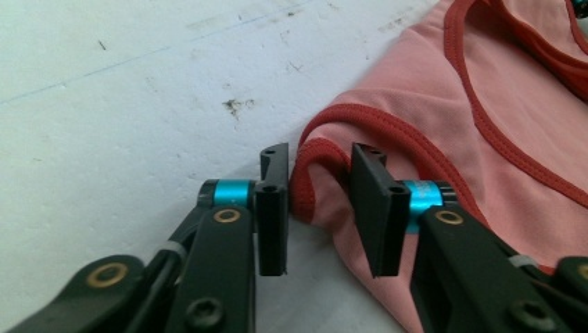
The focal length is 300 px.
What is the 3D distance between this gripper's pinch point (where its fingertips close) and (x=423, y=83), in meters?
0.07

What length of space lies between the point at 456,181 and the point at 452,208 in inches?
1.50

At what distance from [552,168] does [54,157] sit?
225mm

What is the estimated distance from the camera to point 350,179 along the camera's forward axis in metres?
0.10

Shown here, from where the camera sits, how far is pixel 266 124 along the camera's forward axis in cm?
12.5

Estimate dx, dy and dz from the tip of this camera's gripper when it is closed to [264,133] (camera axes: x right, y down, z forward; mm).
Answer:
(-22, -21, 9)

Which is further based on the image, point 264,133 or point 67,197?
point 264,133

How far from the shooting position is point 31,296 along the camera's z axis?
77mm

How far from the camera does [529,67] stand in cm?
20.7

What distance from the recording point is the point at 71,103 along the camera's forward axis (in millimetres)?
106

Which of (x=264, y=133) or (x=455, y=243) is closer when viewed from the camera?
(x=455, y=243)

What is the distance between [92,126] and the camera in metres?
0.10

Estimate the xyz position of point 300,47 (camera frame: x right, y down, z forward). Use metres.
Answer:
(0.003, -0.061, 0.155)

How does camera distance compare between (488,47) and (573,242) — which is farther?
(488,47)

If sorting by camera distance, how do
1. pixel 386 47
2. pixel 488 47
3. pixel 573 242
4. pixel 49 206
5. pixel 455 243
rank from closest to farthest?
1. pixel 455 243
2. pixel 49 206
3. pixel 573 242
4. pixel 386 47
5. pixel 488 47

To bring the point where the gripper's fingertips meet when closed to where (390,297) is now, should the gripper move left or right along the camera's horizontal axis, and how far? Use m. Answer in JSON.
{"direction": "right", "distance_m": 0.021}

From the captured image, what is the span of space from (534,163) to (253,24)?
0.16m

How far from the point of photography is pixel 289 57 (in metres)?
0.15

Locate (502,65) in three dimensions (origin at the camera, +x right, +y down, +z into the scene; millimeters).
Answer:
(136, -66, 195)

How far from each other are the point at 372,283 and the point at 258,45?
0.12 m

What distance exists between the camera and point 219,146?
0.374 feet

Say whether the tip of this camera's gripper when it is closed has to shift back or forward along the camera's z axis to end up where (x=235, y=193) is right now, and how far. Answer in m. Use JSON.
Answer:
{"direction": "back", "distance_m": 0.033}

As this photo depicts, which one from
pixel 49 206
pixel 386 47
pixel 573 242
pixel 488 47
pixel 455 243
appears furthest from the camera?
pixel 488 47

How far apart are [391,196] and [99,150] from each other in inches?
3.70

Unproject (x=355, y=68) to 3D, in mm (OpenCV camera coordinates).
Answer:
(33, -52, 159)

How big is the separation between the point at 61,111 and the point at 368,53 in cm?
14.6

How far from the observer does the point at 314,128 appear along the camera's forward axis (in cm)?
11.3
